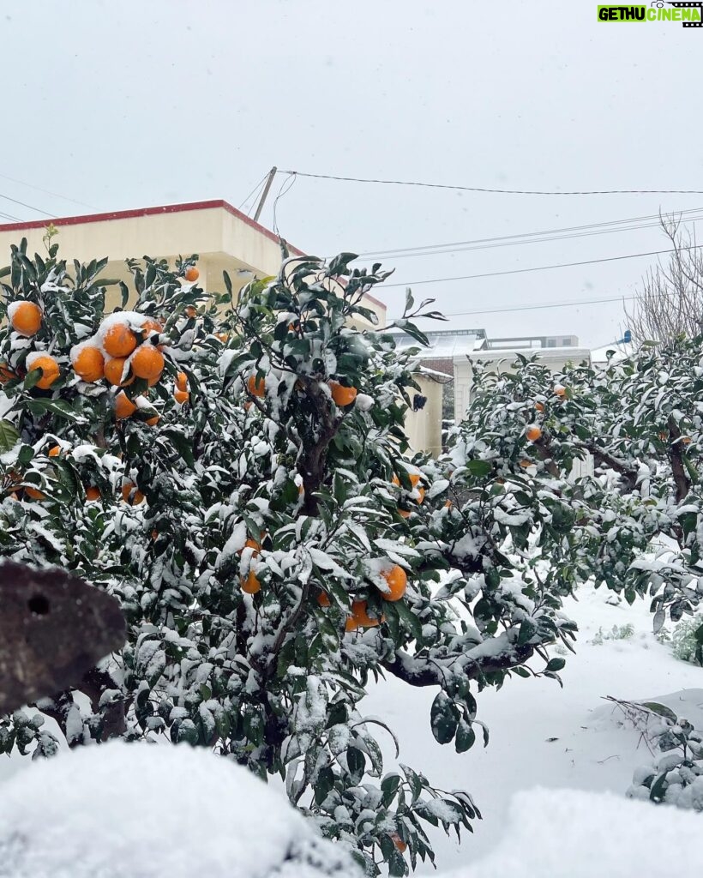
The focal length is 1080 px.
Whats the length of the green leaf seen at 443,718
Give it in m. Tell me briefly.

Looks like 0.11 meters.

